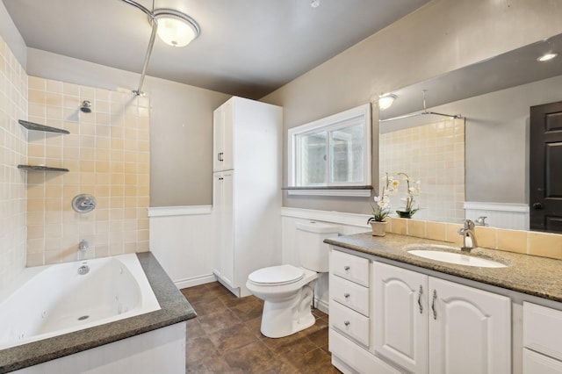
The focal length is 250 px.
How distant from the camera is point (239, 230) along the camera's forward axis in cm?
267

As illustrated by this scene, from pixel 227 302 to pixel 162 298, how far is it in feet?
4.09

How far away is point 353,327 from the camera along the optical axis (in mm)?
1506

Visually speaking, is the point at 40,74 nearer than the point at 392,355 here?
No

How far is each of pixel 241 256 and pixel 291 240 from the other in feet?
1.90

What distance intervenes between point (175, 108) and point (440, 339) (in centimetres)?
310

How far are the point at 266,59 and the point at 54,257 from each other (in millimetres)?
2674

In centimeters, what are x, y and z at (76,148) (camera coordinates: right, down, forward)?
(-194, -36, 238)

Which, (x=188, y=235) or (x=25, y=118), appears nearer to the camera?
(x=25, y=118)

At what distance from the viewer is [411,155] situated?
180 cm

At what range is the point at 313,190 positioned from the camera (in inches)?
99.5

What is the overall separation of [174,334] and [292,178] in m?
1.94

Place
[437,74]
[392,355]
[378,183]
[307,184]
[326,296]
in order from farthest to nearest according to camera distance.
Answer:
[307,184] > [326,296] > [378,183] > [437,74] > [392,355]

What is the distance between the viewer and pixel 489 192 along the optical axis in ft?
4.62

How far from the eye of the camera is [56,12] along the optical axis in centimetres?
176

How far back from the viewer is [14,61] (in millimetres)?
1859

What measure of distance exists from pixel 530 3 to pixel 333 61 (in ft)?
4.40

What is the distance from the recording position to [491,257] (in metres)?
1.26

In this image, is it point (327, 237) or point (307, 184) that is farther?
point (307, 184)

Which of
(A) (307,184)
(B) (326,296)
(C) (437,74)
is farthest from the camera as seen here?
(A) (307,184)

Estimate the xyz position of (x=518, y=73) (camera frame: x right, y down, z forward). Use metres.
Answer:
(1.25, -0.60, 1.32)

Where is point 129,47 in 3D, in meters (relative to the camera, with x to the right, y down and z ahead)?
(-1.34, -1.23, 2.21)

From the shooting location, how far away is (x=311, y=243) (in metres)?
2.19
